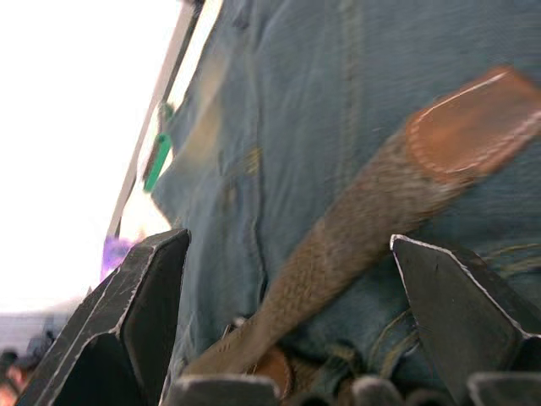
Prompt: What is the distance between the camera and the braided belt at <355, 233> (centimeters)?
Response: 12.0 cm

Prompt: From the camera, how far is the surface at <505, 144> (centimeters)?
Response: 9.1 cm

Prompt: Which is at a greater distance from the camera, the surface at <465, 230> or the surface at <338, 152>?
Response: the surface at <338, 152>

